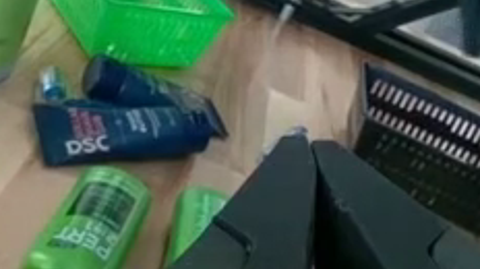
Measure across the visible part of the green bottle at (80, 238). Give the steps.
Physical span ≈ 3.8 cm
Opposite edges: (47, 223), (124, 259)
Span in the image = √((124 - 47)² + (259 - 223)²) = 85 px
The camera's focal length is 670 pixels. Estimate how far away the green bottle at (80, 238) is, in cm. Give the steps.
Distance from the camera = focal length × physical span / span in the image = 670 × 3.8 / 85 = 30.0 cm
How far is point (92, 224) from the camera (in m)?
0.309
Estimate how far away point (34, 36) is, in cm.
48.6
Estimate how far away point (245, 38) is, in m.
0.659
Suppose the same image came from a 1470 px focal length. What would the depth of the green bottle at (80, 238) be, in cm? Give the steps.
Distance from the camera = focal length × physical span / span in the image = 1470 × 3.8 / 85 = 65.7 cm
